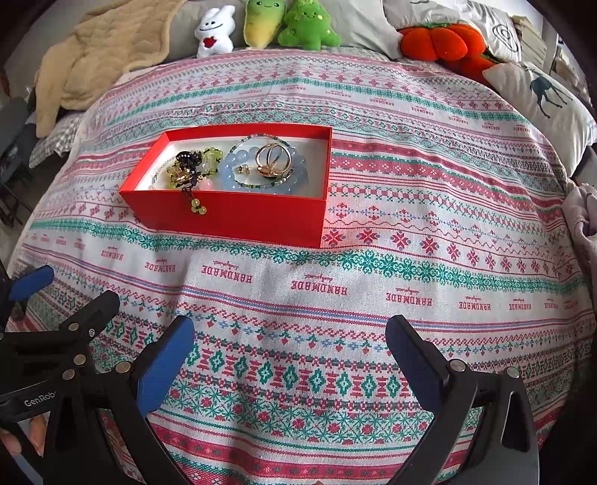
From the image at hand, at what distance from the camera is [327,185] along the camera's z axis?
0.468ft

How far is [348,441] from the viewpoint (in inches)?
4.13

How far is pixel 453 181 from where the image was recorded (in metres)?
0.21

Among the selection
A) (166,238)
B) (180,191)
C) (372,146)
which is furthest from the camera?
(372,146)

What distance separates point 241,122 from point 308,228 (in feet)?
0.66

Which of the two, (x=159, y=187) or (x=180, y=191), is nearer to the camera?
(x=180, y=191)

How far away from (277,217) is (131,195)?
0.430 feet

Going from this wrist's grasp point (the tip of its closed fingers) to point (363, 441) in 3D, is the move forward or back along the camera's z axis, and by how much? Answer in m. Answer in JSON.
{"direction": "back", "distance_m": 0.025}

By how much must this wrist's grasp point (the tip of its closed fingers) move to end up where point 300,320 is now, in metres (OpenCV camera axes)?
(0.005, 0.012, 0.029)

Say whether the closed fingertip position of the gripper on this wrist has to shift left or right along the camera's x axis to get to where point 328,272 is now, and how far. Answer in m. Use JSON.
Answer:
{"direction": "right", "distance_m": 0.026}

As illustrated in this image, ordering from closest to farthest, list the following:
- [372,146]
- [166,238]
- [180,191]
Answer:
[180,191] → [166,238] → [372,146]

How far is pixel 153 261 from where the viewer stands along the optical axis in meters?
0.19

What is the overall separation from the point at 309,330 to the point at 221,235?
0.354 ft

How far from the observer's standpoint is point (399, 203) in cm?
20.3

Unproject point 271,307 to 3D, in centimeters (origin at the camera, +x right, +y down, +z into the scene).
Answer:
(-1.5, 4.1, 16.6)

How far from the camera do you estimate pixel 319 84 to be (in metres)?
0.30

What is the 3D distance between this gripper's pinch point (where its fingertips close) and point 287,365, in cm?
4.3

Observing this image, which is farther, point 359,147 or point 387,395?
point 359,147

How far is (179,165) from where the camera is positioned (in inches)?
7.56

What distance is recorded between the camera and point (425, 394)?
6.1 centimetres

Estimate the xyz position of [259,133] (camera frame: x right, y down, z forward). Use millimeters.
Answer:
(-31, -113, 196)

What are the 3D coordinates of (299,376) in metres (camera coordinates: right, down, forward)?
(0.005, 0.083, 0.137)

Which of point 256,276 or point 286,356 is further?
point 256,276

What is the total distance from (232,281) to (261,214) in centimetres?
5.7

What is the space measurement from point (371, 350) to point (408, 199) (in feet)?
0.48

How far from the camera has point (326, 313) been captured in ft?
0.52

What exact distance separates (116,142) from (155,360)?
0.42 metres
